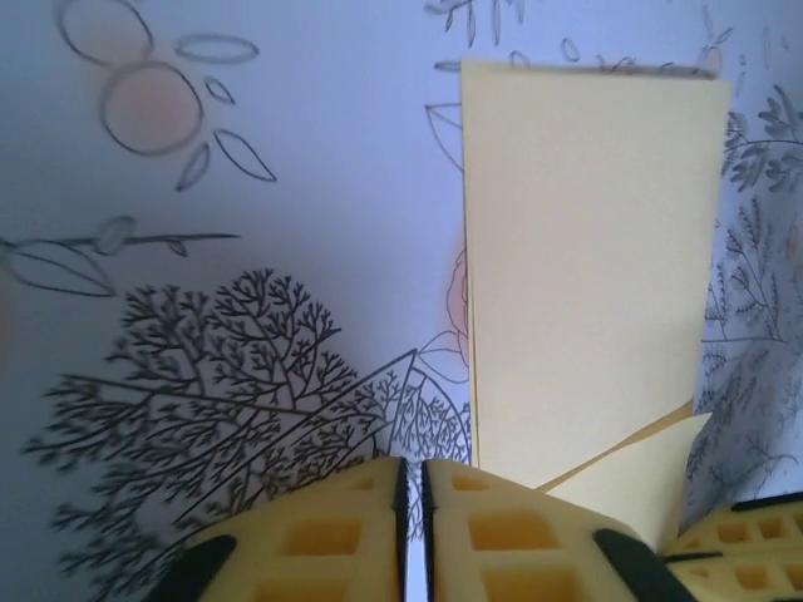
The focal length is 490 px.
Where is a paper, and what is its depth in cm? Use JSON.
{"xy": [590, 235], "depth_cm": 12.2}
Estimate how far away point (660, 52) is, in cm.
12.6
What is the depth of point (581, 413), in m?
0.134
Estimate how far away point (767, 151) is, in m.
0.171
